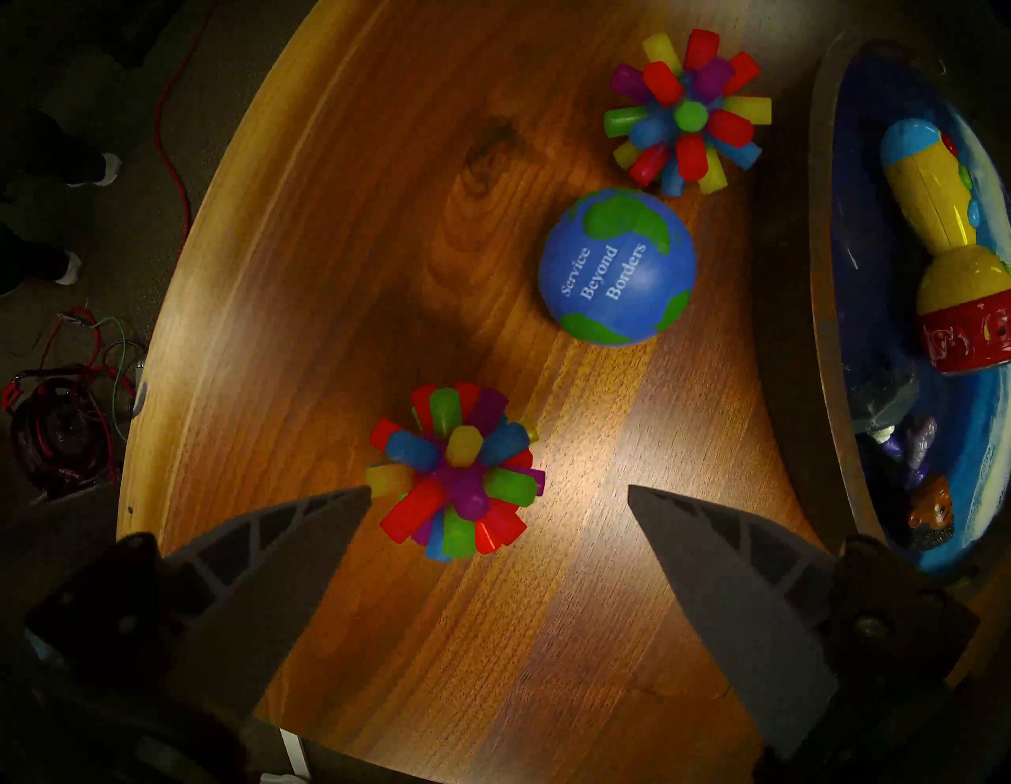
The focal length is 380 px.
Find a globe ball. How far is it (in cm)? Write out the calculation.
Location: (617, 269)
Opposite edges: (602, 345), (633, 190)
Apparent size = √((633 − 602)² + (345 − 190)²) = 158 px
Real size ≈ 5.9 cm
Distance from the camera = focal length × real size ÷ apparent size = 380 × 5.9 ÷ 158 = 14.2 cm
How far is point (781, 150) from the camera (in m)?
0.171
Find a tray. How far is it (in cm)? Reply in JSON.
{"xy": [820, 350], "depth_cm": 15.2}
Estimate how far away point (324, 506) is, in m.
0.089
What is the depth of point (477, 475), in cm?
13.7
